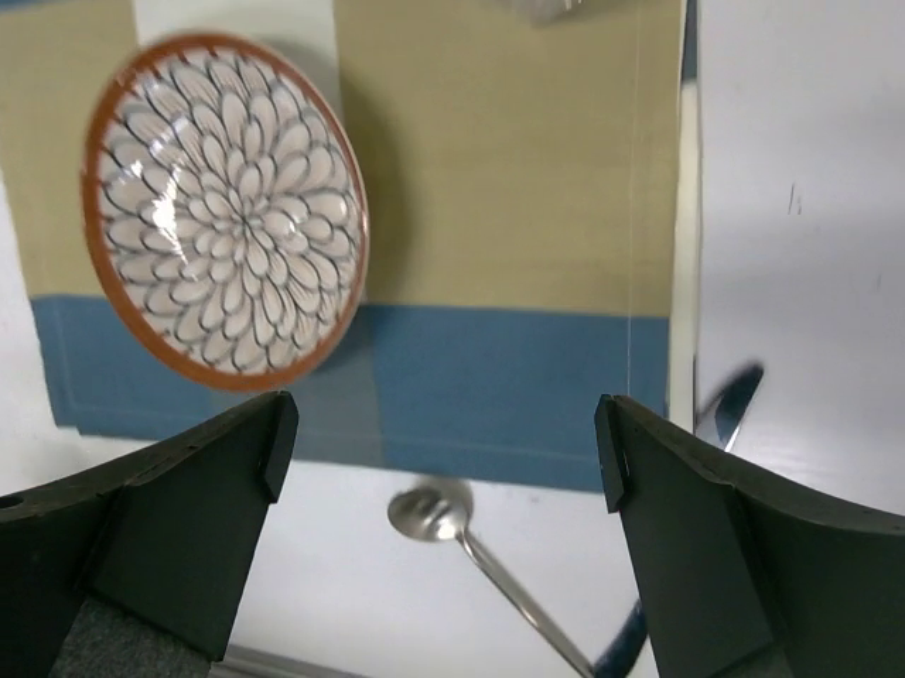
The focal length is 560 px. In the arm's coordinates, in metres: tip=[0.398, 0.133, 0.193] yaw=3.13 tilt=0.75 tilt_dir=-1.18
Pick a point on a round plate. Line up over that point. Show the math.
Round plate: pixel (224, 204)
Where the gripper would land: (560, 316)
Offset right in the image ≈ -0.213 m
Offset up in the image ≈ 0.062 m
Image right, in the arm's axes = (cos(yaw), sin(yaw)) = (cos(3.13), sin(3.13)) = (-1.000, 0.012)
Image up, in the arm's axes = (-sin(yaw), cos(yaw)) = (-0.012, -1.000)
Move = offset right * image right + offset up * image up = -0.213 * (-1.000, 0.012) + 0.062 * (-0.012, -1.000) = (0.212, -0.065) m
Goal = tip + move = (0.398, 0.133) + (0.212, -0.065) = (0.610, 0.068) m
Length of the move = sqrt(0.212^2 + (-0.065)^2) = 0.222 m
Lined up before the move (within 0.02 m)? 0.222 >= 0.02, so no
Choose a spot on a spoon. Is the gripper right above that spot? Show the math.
Spoon: pixel (426, 514)
Where the gripper would land: (560, 316)
Offset right in the image ≈ -0.077 m
Offset up in the image ≈ -0.130 m
Image right, in the arm's axes = (cos(yaw), sin(yaw)) = (cos(3.13), sin(3.13)) = (-1.000, 0.012)
Image up, in the arm's axes = (-sin(yaw), cos(yaw)) = (-0.012, -1.000)
Move = offset right * image right + offset up * image up = -0.077 * (-1.000, 0.012) + (-0.130) * (-0.012, -1.000) = (0.079, 0.129) m
Goal = tip + move = (0.398, 0.133) + (0.079, 0.129) = (0.477, 0.262) m
Length of the move = sqrt(0.079^2 + 0.129^2) = 0.151 m
Lined up (within 0.02 m)? 0.151 >= 0.02, so no
